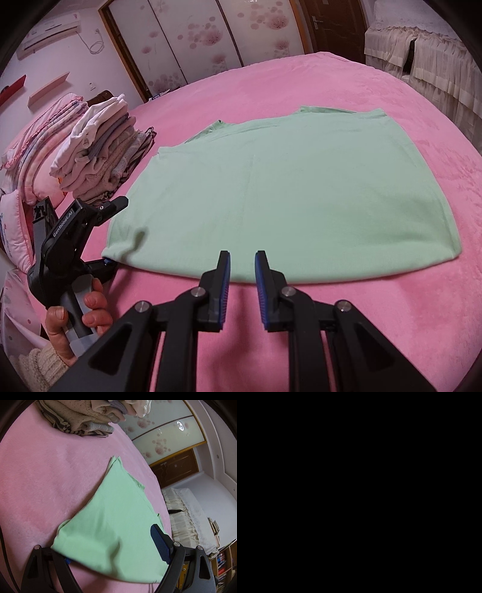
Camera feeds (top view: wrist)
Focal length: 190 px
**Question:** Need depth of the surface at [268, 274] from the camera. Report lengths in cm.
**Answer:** 9.3 cm

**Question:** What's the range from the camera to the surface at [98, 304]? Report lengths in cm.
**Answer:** 14.1 cm

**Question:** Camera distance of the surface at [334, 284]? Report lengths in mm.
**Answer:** 125 mm

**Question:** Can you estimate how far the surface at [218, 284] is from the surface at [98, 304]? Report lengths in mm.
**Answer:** 179 mm

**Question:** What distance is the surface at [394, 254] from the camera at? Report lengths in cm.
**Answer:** 11.5 cm

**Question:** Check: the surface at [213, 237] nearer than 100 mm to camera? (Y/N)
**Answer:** N

